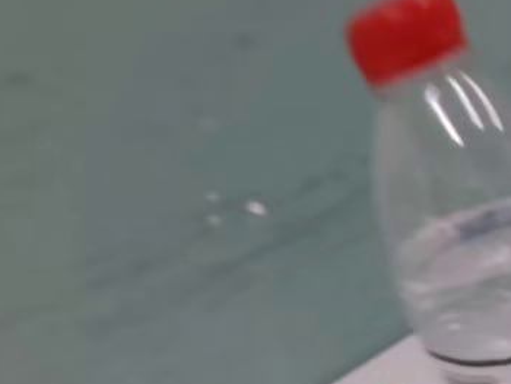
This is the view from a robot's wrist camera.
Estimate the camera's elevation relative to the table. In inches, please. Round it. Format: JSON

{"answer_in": 10}

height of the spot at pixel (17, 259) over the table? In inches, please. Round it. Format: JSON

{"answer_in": 6}

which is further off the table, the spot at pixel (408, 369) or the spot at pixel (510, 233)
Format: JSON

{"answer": "spot at pixel (510, 233)"}

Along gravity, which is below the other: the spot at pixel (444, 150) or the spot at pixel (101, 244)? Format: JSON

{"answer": "spot at pixel (101, 244)"}

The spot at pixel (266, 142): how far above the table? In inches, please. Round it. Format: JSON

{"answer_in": 6}

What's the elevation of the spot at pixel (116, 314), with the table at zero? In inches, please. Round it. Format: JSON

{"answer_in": 4}

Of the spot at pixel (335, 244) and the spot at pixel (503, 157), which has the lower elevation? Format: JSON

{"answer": "spot at pixel (335, 244)"}

